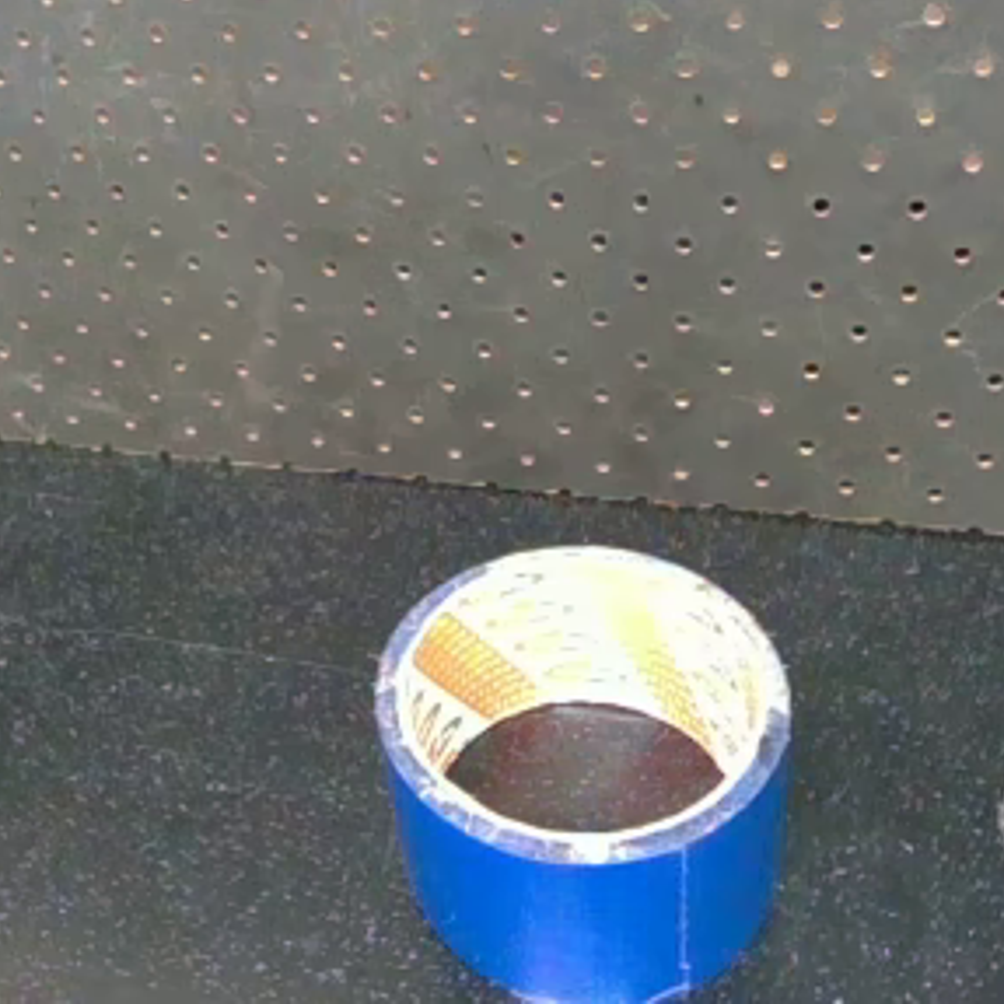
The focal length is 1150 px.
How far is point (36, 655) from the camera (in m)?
0.35
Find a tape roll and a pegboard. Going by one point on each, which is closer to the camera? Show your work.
Tape roll: pixel (585, 914), depth ~ 22.3 cm
Pegboard: pixel (925, 148), depth ~ 32.0 cm
Depths: 22.3 < 32.0
Closer to the camera: tape roll
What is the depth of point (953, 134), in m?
0.32
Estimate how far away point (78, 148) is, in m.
0.40
